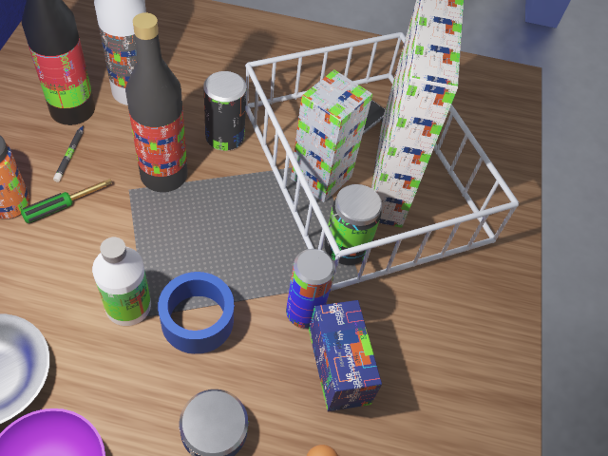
From the lens, the box at x=344, y=355 is about 823 millimeters away.
From the bottle at x=156, y=112 to the box at x=344, y=355 it is 408 millimeters.
The z-distance from the camera to the point at x=52, y=75 is 995 millimeters.
The Euclidean distance from the point at x=317, y=168 to the screwdriver at x=56, y=203 measures 398 millimeters.
The point at x=99, y=324 is at a depth of 894 millimeters.
From where the picture was taken, the point at x=318, y=197 is about 1047 millimeters away.
The depth of the screwdriver at x=56, y=203 is 972 millimeters.
